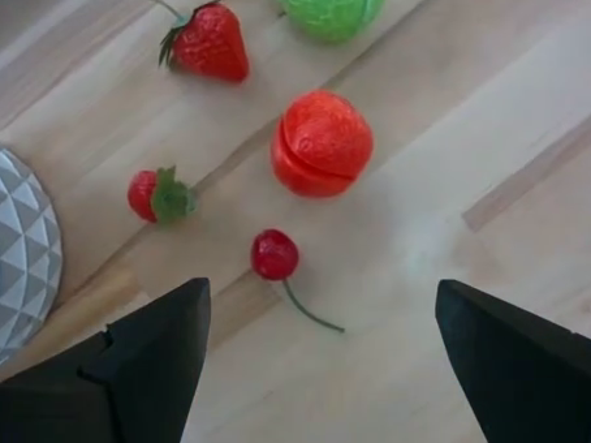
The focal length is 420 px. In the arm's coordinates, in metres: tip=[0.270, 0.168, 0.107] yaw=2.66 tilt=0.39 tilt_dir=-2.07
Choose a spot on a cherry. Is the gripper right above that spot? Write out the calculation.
Cherry: pixel (274, 253)
Going straight down, the gripper lands at: (307, 269)
Error right in the image ≈ -0.016 m
Error up in the image ≈ 0.009 m
Image right, in the arm's axes = (cos(yaw), sin(yaw)) = (cos(2.66), sin(2.66)) = (-0.886, 0.463)
Image up, in the arm's axes = (-sin(yaw), cos(yaw)) = (-0.463, -0.886)
Move = error right × image right + error up × image up = -0.016 × (-0.886, 0.463) + 0.009 × (-0.463, -0.886) = (0.010, -0.015) m
New position = tip + move = (0.270, 0.168) + (0.010, -0.015) = (0.280, 0.153) m
Distance to move = √(0.010² + (-0.015)²) = 0.018 m
Lined up (within 0.02 m)? 0.018 < 0.02, so yes
